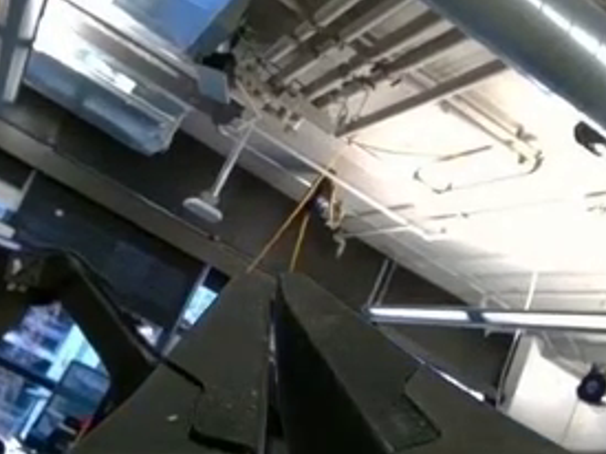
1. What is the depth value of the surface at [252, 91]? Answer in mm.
3454
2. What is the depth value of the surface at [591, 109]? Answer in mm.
2234
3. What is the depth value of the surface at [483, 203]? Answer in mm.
3680
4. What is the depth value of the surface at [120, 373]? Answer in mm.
638
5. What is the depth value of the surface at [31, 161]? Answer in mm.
3952
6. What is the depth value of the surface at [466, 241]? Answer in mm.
4038
